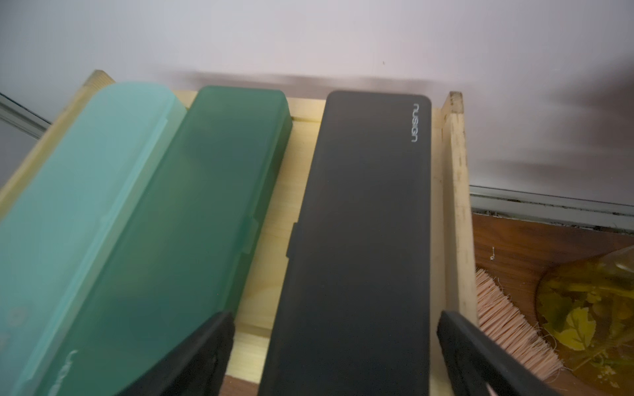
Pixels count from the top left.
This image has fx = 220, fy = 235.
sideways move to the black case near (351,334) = right 1.0 cm
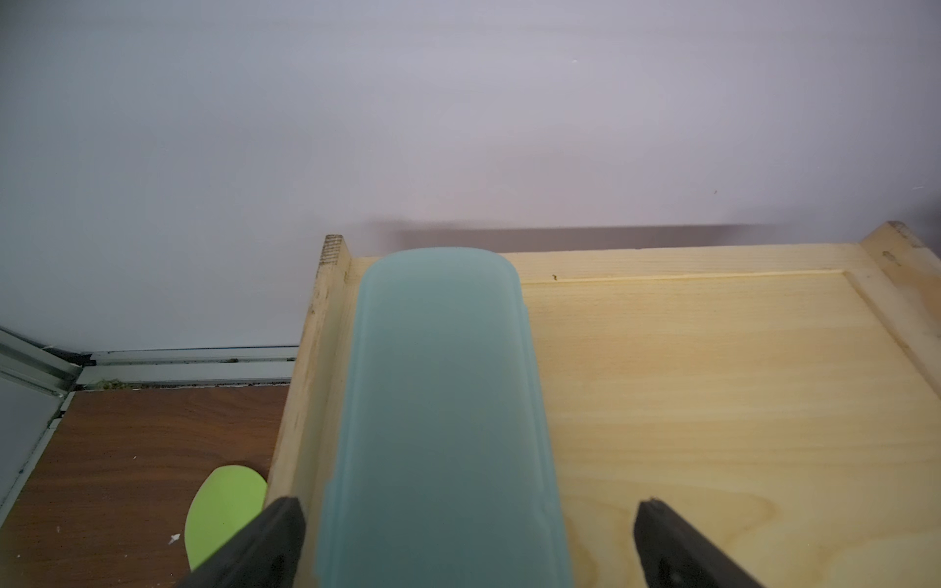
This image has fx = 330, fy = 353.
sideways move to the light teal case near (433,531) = left 1.1 cm
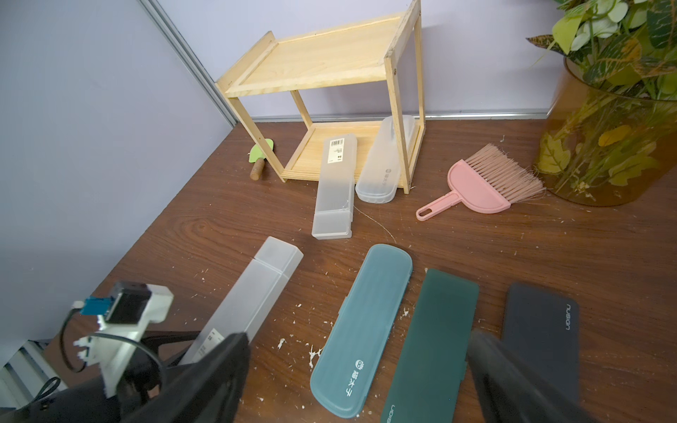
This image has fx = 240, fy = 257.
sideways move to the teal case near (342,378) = left 1.1 cm
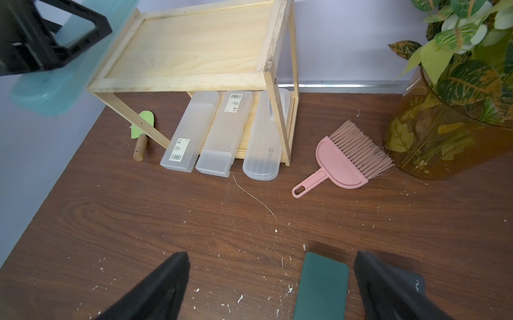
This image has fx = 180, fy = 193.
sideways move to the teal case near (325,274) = right 9.4 cm
